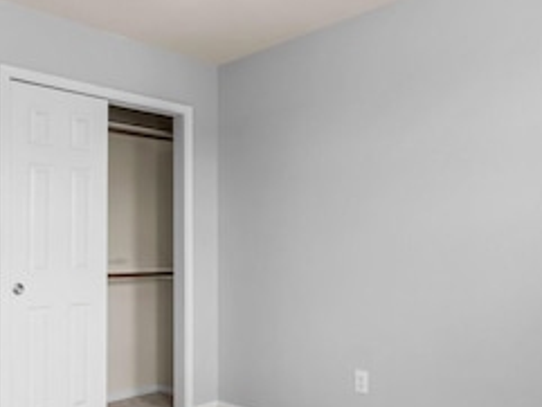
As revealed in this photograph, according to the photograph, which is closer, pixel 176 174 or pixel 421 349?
pixel 421 349

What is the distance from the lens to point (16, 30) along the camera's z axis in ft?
10.5

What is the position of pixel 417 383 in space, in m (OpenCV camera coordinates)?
(0.73, 0.92, 3.14)

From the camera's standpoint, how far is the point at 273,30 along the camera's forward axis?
369cm

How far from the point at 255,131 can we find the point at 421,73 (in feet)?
3.90

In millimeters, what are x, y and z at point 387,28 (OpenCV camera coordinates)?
(597, -912, 3383)

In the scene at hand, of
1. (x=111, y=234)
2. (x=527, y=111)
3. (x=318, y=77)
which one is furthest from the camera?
(x=111, y=234)

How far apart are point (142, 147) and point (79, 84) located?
4.05 ft

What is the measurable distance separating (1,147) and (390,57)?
2087 millimetres

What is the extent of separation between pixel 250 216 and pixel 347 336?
3.36 feet

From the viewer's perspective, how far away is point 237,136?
4.14 metres

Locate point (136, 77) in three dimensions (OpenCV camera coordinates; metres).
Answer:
(-0.85, -0.77, 3.80)

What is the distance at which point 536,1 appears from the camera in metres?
2.87

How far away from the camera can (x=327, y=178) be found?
3596mm

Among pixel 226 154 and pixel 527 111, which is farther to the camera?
pixel 226 154

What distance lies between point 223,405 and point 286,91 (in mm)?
2135

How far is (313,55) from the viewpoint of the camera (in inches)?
147

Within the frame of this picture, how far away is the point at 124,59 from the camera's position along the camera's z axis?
3744 millimetres

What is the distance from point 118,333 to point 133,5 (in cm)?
234

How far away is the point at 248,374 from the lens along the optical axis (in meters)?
3.98

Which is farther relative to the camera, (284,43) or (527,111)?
(284,43)

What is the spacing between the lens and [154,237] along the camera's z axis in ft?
15.4

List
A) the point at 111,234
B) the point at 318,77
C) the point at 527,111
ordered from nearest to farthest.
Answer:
the point at 527,111 → the point at 318,77 → the point at 111,234
